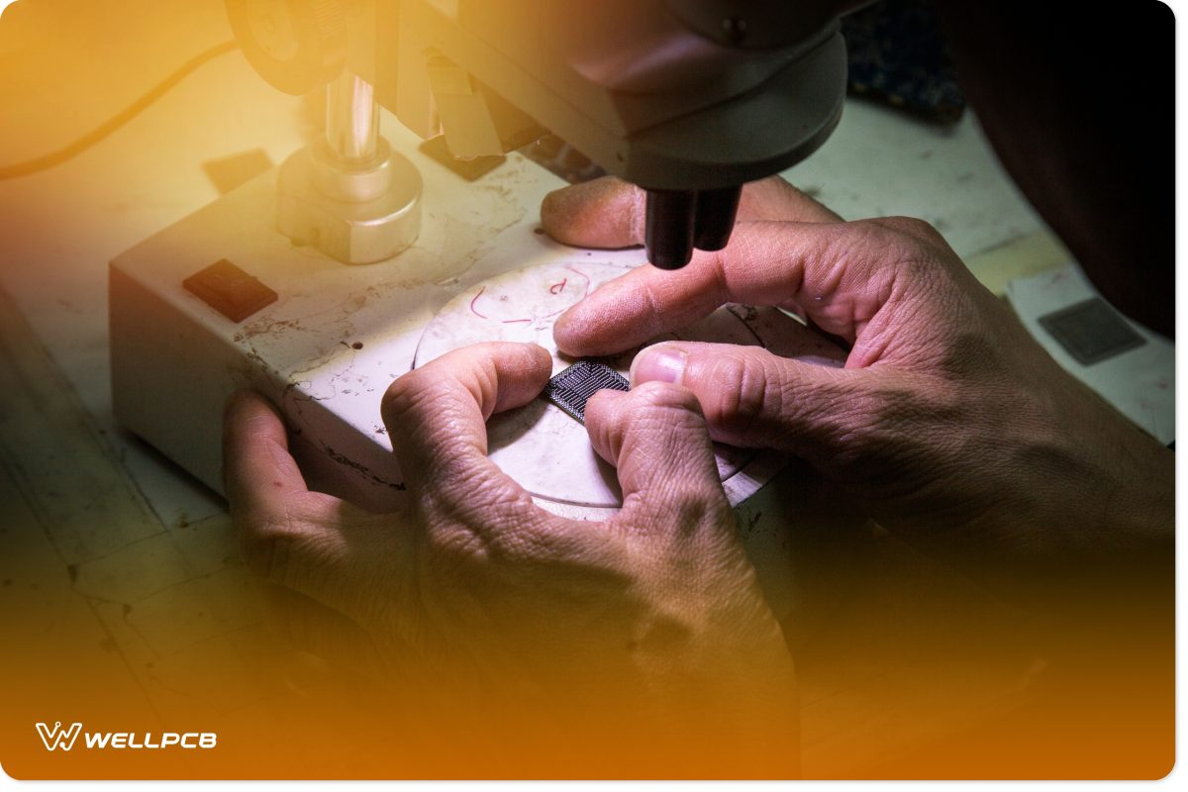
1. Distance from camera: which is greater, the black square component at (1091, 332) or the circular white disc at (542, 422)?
the black square component
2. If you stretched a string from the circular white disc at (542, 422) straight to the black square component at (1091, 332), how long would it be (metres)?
0.172 m
